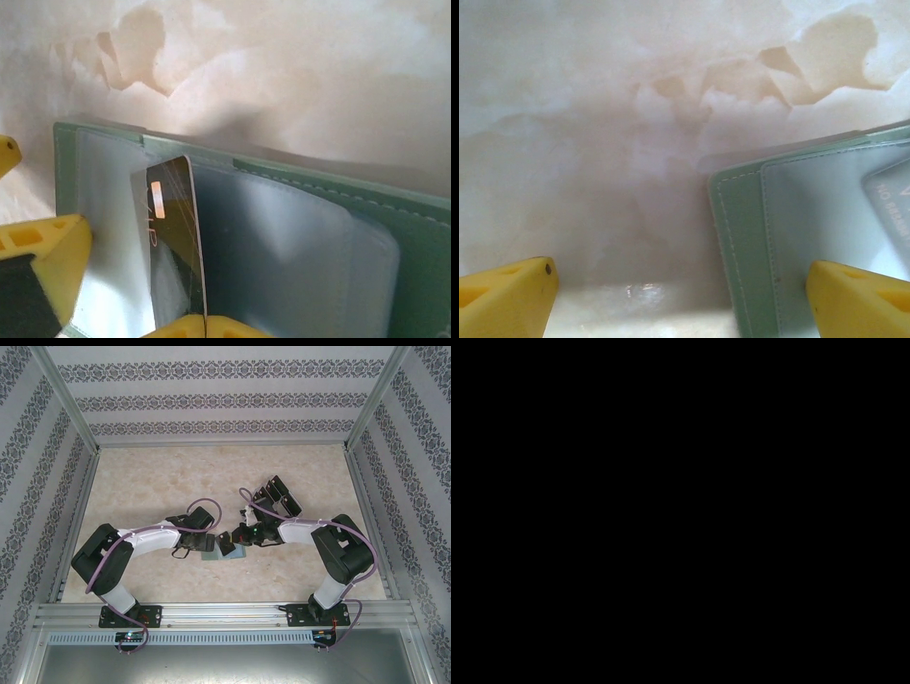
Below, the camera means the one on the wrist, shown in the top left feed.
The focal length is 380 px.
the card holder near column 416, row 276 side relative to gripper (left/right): right
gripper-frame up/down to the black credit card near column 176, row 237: up: 14 mm
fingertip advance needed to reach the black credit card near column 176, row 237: 23 mm
